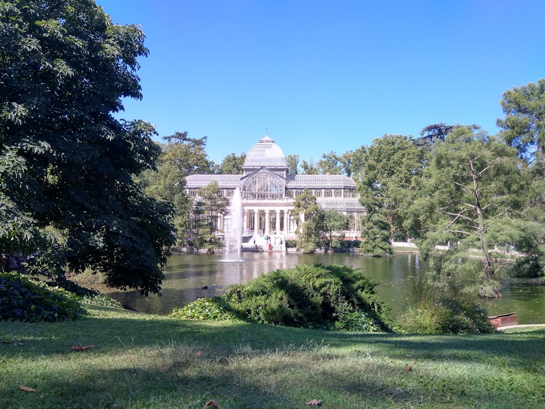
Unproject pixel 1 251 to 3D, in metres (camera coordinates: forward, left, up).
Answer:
(9.74, 6.59, -1.15)

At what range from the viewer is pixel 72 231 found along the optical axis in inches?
394

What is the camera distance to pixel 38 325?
17.6 feet

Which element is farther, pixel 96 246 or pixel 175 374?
pixel 96 246

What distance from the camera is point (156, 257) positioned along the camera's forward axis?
1063cm

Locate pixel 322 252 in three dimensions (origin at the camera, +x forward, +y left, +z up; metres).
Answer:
(38.88, -4.84, -4.62)

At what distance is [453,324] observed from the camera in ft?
28.2

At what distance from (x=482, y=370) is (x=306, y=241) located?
34473 mm

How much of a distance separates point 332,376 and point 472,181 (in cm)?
1986

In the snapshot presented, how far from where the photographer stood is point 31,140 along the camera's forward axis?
8.80m

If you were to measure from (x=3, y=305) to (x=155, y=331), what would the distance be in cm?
235

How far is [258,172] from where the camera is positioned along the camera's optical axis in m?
51.8

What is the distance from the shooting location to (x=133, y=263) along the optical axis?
10406 mm

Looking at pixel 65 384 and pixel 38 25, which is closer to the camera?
pixel 65 384

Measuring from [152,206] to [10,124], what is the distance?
13.2ft

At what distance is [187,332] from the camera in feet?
17.7

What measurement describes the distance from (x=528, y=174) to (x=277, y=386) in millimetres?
21220

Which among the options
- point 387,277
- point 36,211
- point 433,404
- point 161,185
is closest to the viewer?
point 433,404

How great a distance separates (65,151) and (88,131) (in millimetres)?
979

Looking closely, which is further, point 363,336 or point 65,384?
point 363,336

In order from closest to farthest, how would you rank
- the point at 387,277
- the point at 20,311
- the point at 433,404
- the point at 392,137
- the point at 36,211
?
the point at 433,404 → the point at 20,311 → the point at 36,211 → the point at 387,277 → the point at 392,137

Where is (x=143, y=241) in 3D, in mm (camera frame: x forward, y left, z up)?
(10570, 3413, -970)

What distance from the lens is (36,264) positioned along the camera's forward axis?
9398 millimetres
